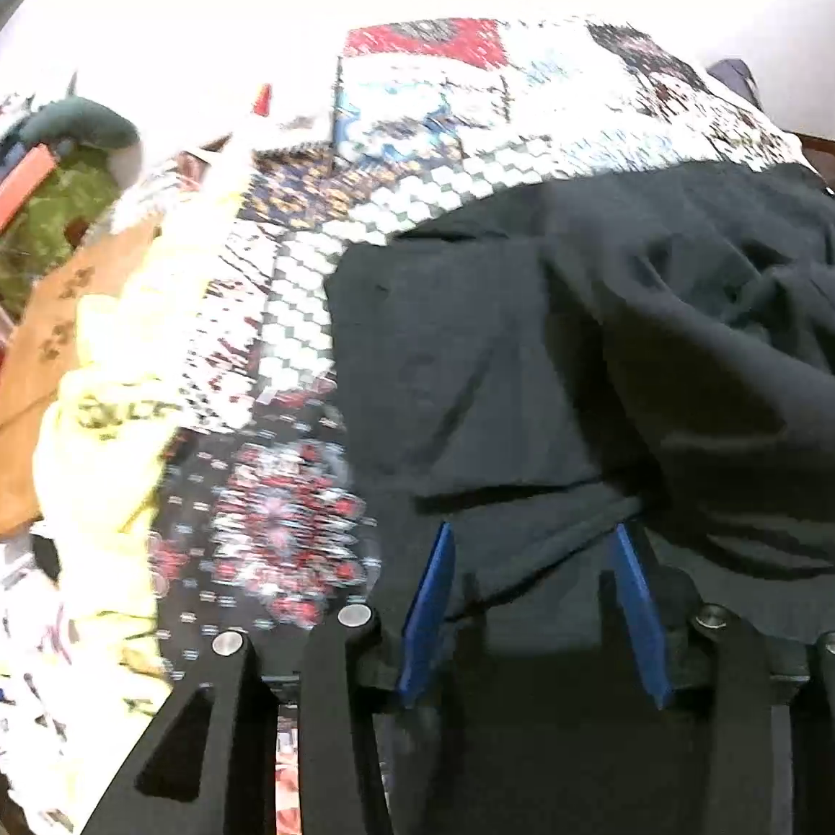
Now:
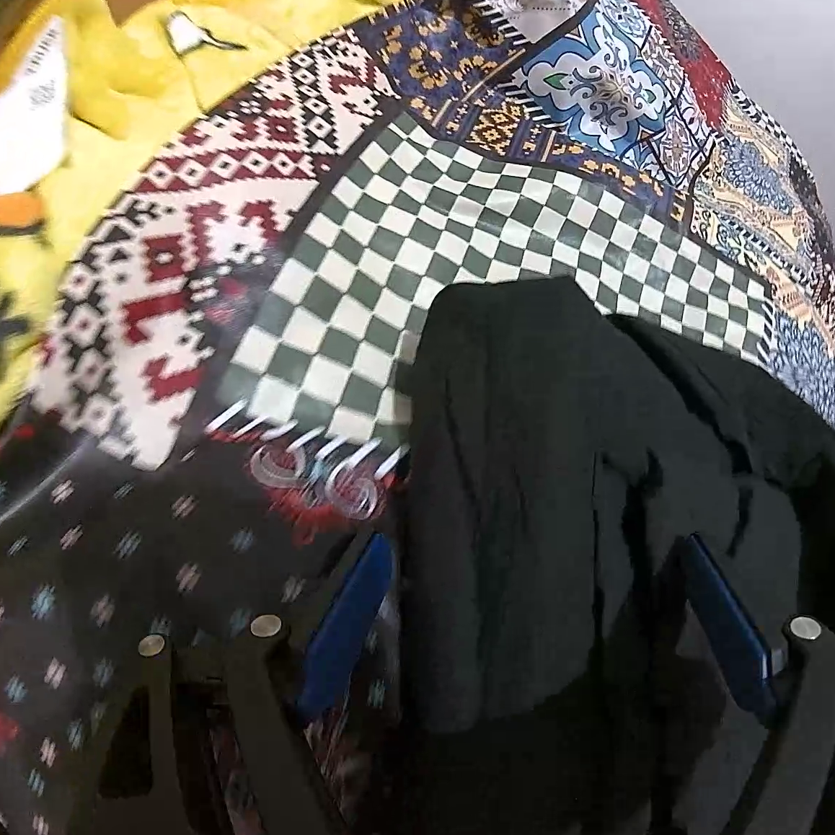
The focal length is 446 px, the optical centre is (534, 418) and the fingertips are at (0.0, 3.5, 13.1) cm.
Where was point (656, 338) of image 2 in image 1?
[429, 227]
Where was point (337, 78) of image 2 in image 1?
[247, 246]
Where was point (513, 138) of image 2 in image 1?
[361, 190]
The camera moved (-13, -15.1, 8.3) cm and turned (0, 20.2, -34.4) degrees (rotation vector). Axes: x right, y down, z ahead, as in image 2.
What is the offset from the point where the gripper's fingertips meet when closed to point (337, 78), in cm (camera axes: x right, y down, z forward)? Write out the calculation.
In image 1: (247, 246)
Lens distortion: too large to triangulate
Depth ≈ 16.7 cm
Right of the camera ≈ -10.4 cm
Down from the camera ≈ -18.0 cm
From the fingertips = (right, down, depth) − fingertips = (-10.4, -18.0, 16.7) − (0.0, 3.5, 13.1) = (-10.4, -21.5, 3.6) cm
Between the fingers? no
